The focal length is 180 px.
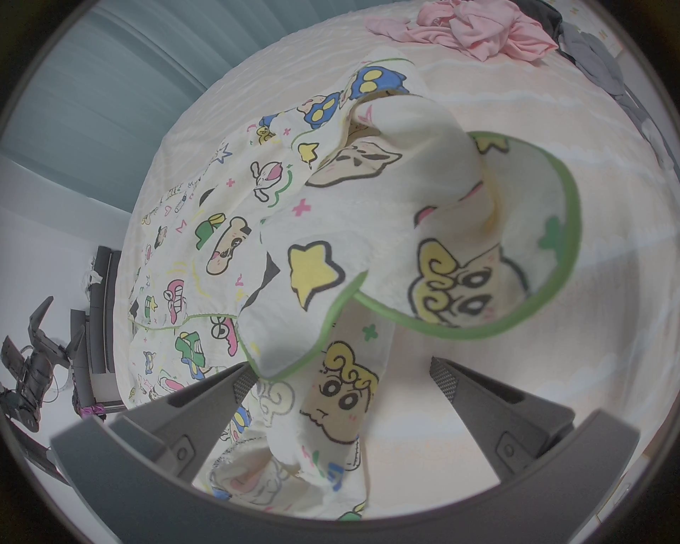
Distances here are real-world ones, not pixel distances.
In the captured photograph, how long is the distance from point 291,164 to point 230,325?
14.7 centimetres

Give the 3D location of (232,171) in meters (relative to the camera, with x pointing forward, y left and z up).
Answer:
(0.174, 0.122, 0.115)

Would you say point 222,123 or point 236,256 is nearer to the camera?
point 236,256

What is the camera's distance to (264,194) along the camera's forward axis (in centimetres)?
14.7

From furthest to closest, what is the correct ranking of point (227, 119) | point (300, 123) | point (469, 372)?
point (227, 119)
point (300, 123)
point (469, 372)

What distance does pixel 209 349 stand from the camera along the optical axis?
0.446ft

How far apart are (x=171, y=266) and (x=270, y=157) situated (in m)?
0.189

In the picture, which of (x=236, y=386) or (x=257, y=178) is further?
(x=257, y=178)

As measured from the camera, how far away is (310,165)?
4.90 inches

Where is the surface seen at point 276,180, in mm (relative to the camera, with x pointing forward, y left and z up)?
(145, 55, 80)

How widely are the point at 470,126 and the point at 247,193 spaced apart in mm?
200

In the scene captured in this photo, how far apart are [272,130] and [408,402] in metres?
0.232

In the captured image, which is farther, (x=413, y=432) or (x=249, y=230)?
(x=249, y=230)

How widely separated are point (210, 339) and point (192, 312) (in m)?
0.034

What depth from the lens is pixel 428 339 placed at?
0.283 ft

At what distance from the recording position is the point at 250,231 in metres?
0.142

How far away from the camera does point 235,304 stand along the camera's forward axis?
13.2 centimetres

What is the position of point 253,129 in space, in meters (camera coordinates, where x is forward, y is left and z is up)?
(0.153, 0.091, 0.151)

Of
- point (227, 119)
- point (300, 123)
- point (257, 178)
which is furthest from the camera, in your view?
point (227, 119)

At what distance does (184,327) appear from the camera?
0.456ft

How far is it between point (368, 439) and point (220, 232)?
20.6cm

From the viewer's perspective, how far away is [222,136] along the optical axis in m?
0.232

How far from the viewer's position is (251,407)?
113mm
